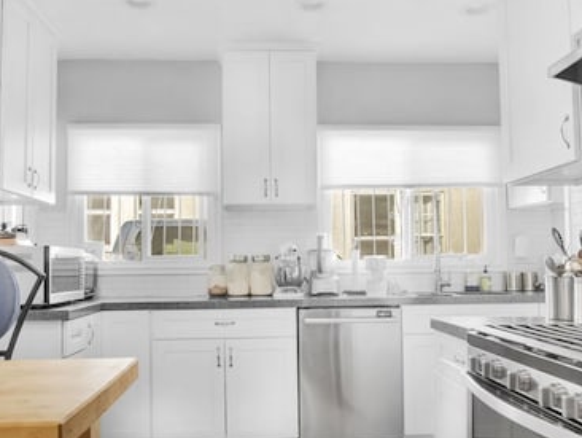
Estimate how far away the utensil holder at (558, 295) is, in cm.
202.0
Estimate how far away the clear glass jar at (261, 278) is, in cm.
392.6
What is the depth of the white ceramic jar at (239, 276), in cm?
391.0
